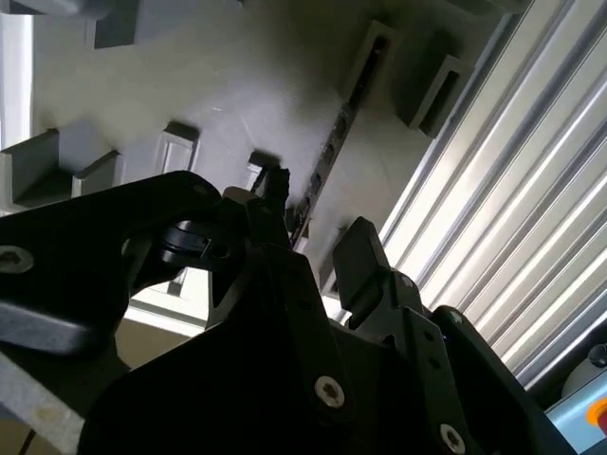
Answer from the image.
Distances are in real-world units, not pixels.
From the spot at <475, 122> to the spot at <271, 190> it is 135 mm.
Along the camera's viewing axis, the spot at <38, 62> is 187 mm out.
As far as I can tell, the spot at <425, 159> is 215 mm from the camera.
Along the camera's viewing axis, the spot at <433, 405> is 69 mm out.
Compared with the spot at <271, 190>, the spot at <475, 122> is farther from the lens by 73 mm.
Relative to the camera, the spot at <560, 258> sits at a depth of 247 mm.
